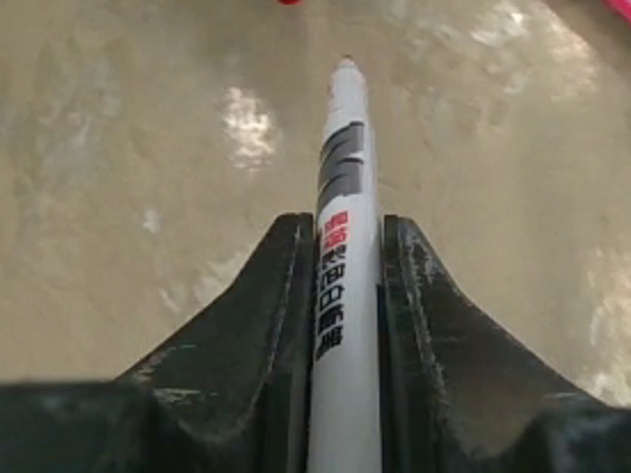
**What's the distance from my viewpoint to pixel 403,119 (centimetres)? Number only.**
33.1

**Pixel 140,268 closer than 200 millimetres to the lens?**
no

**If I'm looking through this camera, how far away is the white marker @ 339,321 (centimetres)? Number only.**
11.7

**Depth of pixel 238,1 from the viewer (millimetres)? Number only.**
351

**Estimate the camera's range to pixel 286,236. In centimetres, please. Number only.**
13.4

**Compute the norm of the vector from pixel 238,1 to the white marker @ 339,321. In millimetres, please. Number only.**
258

